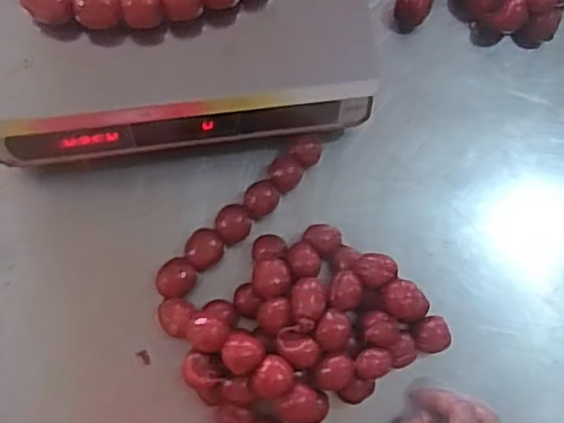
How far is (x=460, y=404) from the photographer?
568 millimetres

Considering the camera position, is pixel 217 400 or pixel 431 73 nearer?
pixel 217 400

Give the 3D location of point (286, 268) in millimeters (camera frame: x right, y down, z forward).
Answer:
(5, 53, 597)

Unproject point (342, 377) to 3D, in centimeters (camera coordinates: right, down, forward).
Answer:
(5.4, 14.8, 57.0)

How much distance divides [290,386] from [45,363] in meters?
0.236

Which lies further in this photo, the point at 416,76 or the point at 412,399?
the point at 416,76

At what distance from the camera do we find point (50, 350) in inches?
24.17

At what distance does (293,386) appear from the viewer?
0.557 meters

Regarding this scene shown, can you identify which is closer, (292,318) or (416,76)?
(292,318)

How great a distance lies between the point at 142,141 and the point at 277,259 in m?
0.165

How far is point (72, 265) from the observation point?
2.053ft

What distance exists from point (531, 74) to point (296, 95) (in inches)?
10.68

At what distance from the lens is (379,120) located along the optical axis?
66.9cm

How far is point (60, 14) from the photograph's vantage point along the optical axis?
0.552m

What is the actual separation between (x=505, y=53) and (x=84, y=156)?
0.437 meters

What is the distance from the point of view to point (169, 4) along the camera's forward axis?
551mm

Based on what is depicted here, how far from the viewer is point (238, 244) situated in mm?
645

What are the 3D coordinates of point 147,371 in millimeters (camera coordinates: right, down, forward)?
(-126, 151, 613)

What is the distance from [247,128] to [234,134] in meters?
0.013

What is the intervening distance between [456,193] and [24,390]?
17.88 inches

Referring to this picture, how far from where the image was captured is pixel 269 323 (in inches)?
22.88
